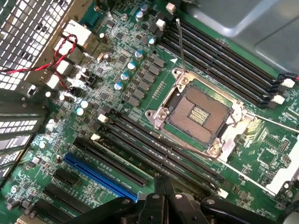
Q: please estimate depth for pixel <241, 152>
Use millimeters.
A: 207mm.
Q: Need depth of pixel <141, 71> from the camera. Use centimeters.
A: 20.7cm.
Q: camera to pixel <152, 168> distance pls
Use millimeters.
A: 201mm.
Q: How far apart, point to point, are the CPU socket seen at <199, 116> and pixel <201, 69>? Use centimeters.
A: 5.2cm.
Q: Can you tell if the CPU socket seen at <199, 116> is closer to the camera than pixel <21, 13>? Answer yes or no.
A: No.
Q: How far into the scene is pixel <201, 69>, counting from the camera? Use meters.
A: 0.204m.
